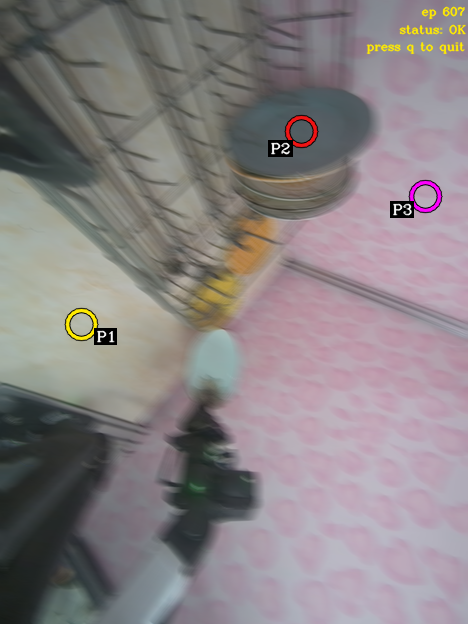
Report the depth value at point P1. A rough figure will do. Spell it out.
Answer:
forty-seven centimetres
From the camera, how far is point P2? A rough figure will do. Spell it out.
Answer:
forty-three centimetres
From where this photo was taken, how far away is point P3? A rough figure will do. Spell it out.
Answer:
fifty-five centimetres
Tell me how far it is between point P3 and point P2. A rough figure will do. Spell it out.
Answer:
thirty-one centimetres
